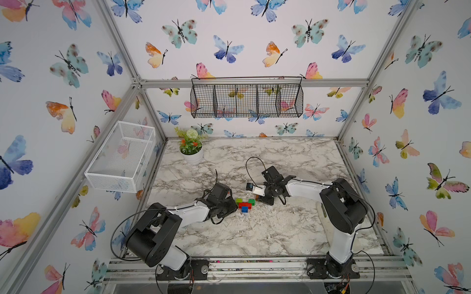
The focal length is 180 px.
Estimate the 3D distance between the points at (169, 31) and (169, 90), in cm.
29.2
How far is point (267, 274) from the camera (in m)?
0.747
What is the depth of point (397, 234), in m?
0.808
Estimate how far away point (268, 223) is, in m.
0.881
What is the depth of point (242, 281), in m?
0.728
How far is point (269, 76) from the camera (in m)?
0.945
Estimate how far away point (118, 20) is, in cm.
75.8
